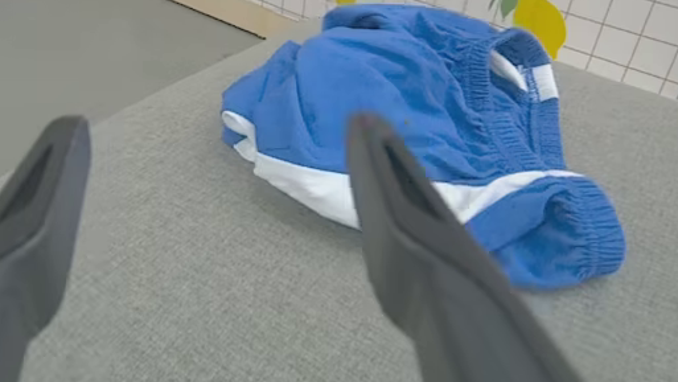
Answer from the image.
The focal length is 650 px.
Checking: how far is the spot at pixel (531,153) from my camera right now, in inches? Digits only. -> 14.9
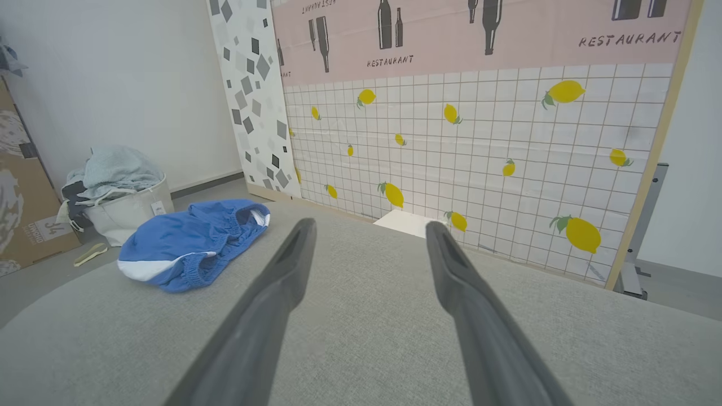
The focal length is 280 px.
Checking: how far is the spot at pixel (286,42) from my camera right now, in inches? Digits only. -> 45.8
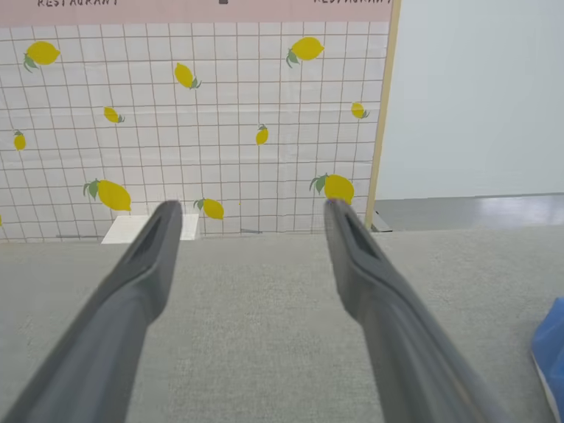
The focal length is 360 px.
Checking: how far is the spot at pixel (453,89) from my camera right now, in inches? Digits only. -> 42.2
